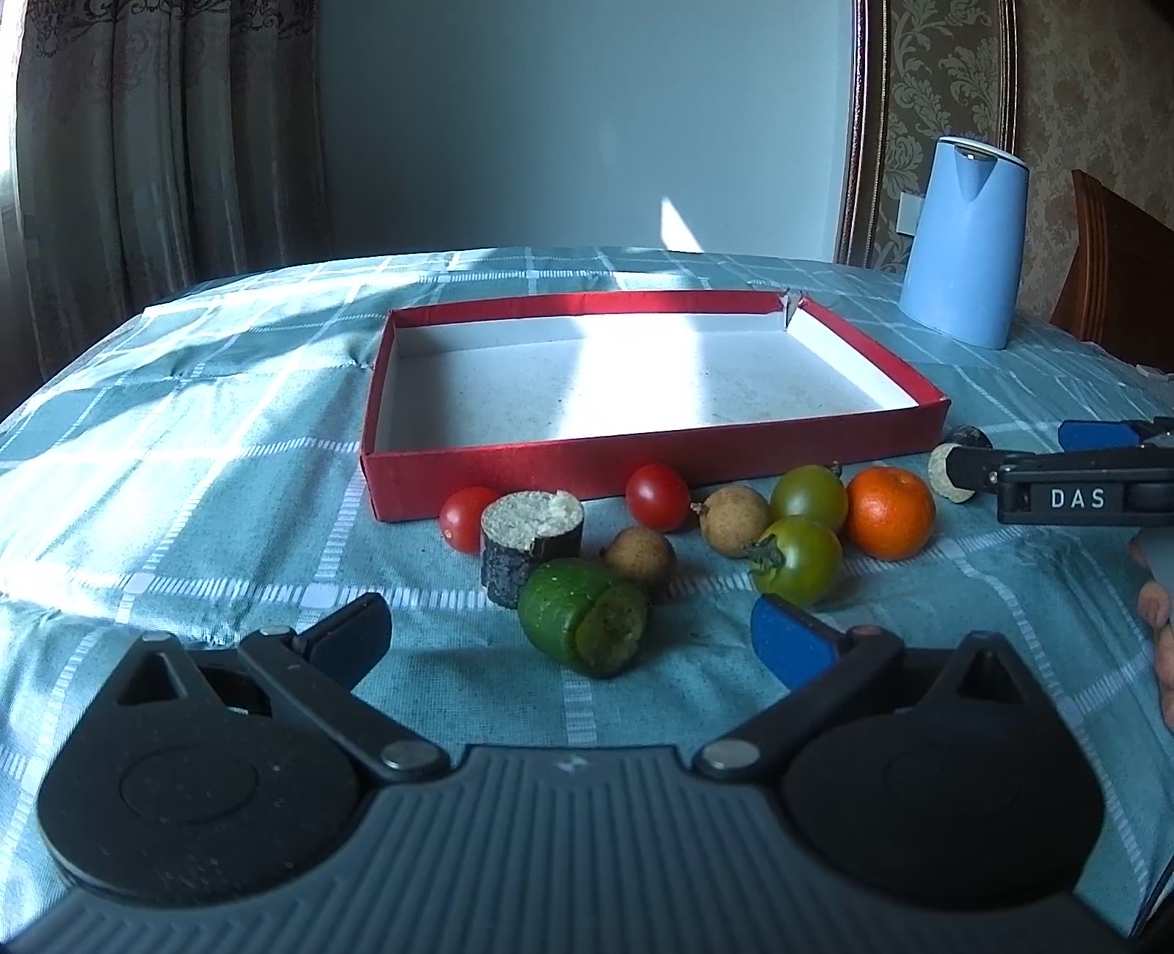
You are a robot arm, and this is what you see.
In the real world, how wide is the green cut fruit?
(A) 3.8 centimeters
(B) 6.0 centimeters
(C) 14.7 centimeters
(D) 9.4 centimeters
Answer: A
Could you estimate how far the orange is from the camera?
(A) 19.5 centimeters
(B) 39.5 centimeters
Answer: A
Give the 3D distance separating the orange near column 890, row 511 and the green tomato near column 797, row 562.
(A) 2.2 centimeters
(B) 3.6 centimeters
(C) 1.3 centimeters
(D) 6.0 centimeters
Answer: D
Please give distance of the green cut fruit near column 584, row 628 from the red tray near column 664, row 453.
(A) 10.1 centimeters
(B) 22.1 centimeters
Answer: A
Which object has the greater depth, the checked tablecloth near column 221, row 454 or the green cut fruit?
(A) the checked tablecloth
(B) the green cut fruit
Answer: A
Estimate the true distance between the checked tablecloth and the brown longan near column 640, row 555.
(A) 23.2 centimeters
(B) 12.7 centimeters
(C) 7.0 centimeters
(D) 42.1 centimeters
Answer: A
